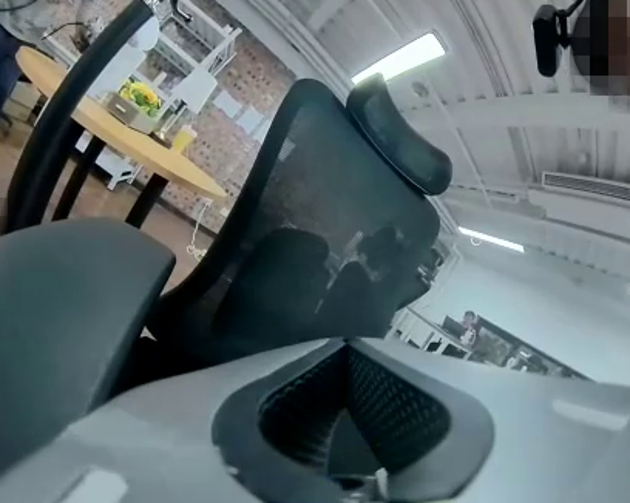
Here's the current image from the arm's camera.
1. Quick one: depth of point [460, 187]? In meters, please. Digits only.
2.69
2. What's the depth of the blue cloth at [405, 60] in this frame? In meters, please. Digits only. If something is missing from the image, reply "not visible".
not visible
3. Determine the distance from point [425, 187] to point [209, 111]. In meters, please. Digits only.
2.36
